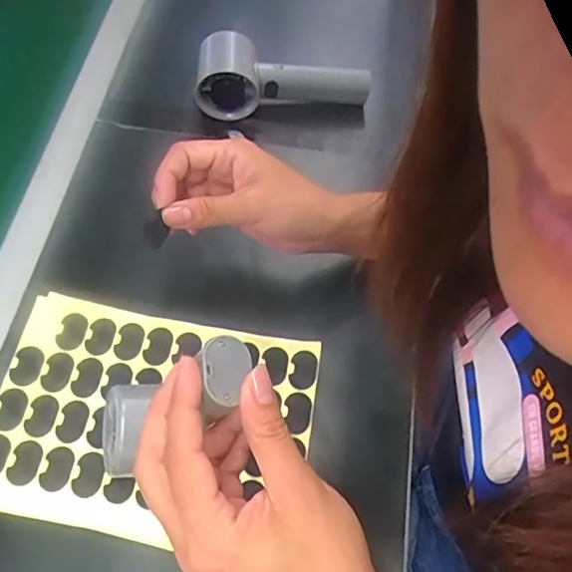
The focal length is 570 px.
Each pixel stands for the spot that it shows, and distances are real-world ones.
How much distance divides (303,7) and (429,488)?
1.907 feet

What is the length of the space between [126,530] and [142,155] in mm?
310

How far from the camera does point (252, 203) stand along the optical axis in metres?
0.362

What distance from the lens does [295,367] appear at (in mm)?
422

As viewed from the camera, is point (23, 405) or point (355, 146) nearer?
point (23, 405)

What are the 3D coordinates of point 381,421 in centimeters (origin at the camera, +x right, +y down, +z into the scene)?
(6.9, 9.8, 41.8)

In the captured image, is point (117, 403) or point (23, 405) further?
point (23, 405)

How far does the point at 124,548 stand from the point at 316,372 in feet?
0.566

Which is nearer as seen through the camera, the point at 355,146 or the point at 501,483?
the point at 501,483

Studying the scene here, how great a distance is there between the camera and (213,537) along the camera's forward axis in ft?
0.747

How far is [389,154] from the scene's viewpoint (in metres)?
0.568

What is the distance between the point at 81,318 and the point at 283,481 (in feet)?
0.821

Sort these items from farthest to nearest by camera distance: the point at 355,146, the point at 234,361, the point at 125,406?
the point at 355,146
the point at 125,406
the point at 234,361

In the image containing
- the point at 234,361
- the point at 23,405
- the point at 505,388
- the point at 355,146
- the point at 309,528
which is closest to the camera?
the point at 309,528

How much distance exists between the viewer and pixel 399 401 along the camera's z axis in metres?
0.414

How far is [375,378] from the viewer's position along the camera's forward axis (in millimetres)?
425

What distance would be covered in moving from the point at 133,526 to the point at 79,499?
40 millimetres

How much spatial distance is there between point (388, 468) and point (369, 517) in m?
0.035

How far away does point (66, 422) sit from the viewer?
40.0cm

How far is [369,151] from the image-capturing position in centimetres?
55.6

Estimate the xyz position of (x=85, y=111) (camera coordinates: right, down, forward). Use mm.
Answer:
(-184, -160, 525)

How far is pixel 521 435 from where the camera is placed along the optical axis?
280 mm

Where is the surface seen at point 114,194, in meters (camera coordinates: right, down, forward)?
(-0.149, -0.079, 0.497)
